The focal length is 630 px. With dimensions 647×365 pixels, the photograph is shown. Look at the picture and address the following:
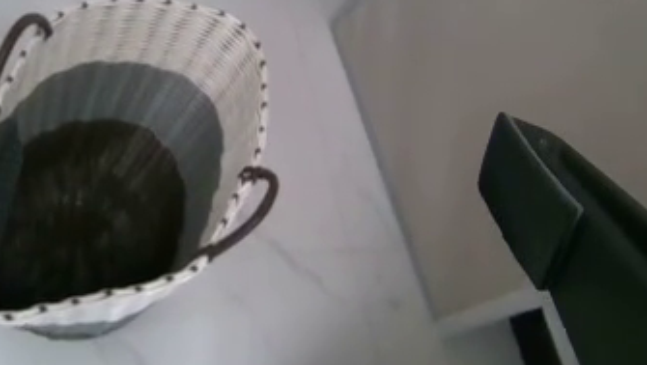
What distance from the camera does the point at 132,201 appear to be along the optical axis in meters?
1.11

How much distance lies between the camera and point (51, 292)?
1.00 meters

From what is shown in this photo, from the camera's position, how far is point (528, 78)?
120.7cm

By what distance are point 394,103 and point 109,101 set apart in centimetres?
69.2

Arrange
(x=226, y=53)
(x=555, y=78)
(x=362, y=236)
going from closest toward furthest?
(x=226, y=53)
(x=555, y=78)
(x=362, y=236)

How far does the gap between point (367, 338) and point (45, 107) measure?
762 mm

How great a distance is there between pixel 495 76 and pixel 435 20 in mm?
200

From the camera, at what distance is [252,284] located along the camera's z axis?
3.958ft

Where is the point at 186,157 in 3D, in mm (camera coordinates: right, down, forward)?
(-233, -42, 1042)

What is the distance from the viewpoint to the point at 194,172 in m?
1.02

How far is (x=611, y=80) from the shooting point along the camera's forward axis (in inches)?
43.24

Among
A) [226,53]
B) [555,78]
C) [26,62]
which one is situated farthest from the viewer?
[555,78]

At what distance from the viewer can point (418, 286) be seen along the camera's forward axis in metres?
1.39

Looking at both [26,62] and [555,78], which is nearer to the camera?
[26,62]

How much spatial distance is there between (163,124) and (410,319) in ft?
2.15

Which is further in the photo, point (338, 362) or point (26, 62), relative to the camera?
point (338, 362)

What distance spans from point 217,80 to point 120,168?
286mm

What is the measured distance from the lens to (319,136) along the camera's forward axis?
56.33 inches

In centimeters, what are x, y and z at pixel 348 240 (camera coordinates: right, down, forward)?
(4.6, 12.1, 135.3)

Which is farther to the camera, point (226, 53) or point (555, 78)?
point (555, 78)

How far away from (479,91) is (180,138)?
1.969 ft

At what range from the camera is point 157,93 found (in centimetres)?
99.4

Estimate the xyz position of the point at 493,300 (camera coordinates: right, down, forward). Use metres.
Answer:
(0.311, 0.221, 1.271)
